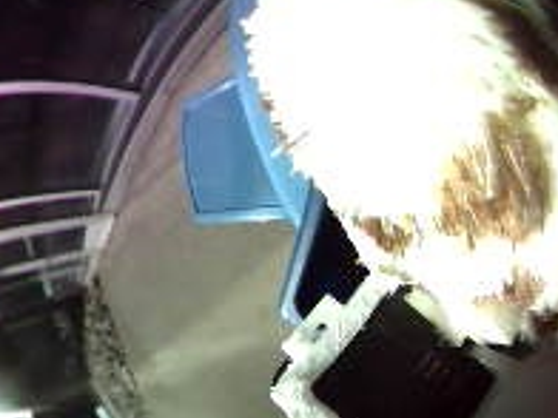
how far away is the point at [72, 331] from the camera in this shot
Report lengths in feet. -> roughly 10.3 ft
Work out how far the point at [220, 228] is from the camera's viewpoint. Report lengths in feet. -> roughly 4.4 ft
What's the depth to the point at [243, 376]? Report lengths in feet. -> roughly 4.4 ft
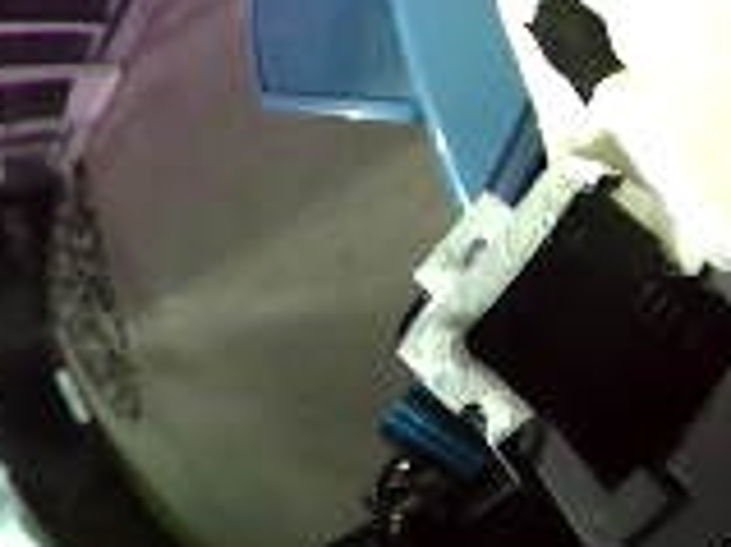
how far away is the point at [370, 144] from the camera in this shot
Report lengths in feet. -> roughly 3.6 ft
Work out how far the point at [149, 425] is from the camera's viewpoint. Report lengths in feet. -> roughly 16.3 ft
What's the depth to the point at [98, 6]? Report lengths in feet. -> roughly 4.1 ft
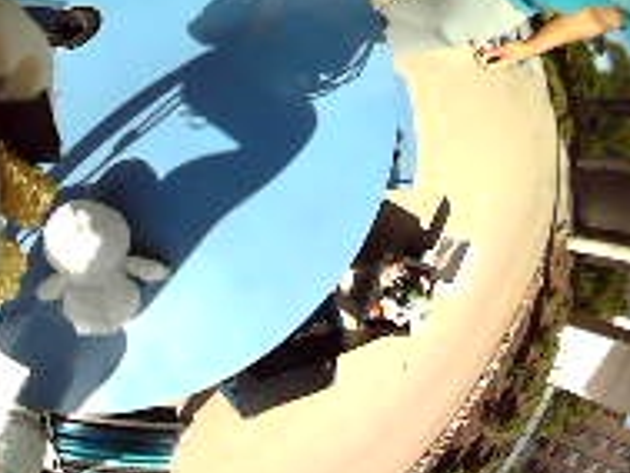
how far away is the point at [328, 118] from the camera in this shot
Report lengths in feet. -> roughly 1.2 ft
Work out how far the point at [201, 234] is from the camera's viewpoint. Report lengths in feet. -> roughly 0.9 ft
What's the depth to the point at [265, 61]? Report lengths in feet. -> roughly 1.0 ft
